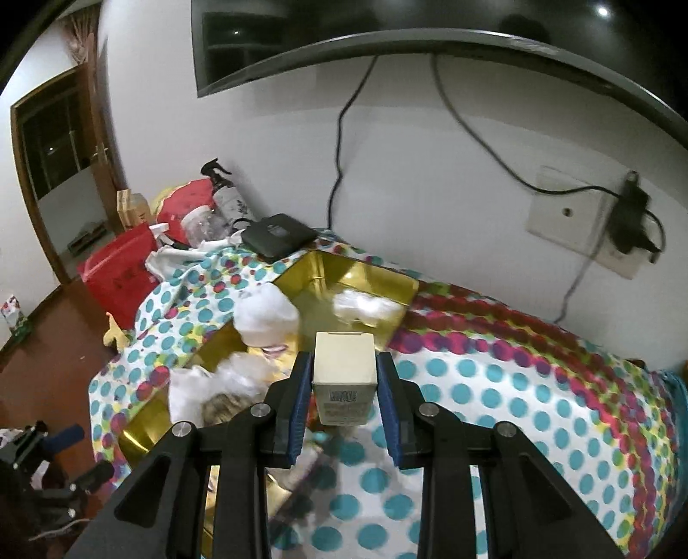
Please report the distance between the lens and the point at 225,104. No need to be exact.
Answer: Around 0.42 m
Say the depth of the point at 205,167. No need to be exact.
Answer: Around 0.49 m
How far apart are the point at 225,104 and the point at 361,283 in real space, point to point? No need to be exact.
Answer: Around 0.48 m
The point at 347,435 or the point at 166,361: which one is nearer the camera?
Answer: The point at 347,435
